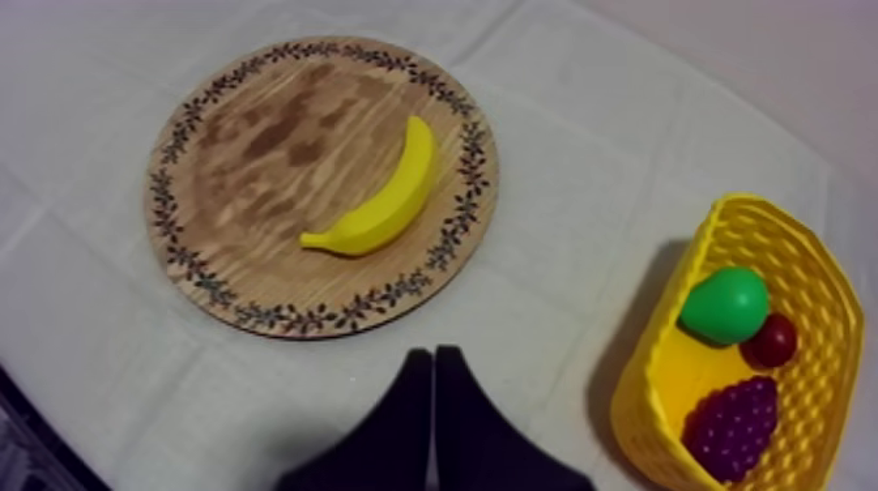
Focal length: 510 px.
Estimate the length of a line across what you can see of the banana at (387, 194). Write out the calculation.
Physical span ≈ 12.0 cm
Edges: (334, 253), (436, 141)
Span in the image = √((436 − 334)² + (253 − 141)²) = 151 px
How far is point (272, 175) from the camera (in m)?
0.40
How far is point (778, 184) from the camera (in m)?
0.49
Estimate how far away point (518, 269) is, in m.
0.40
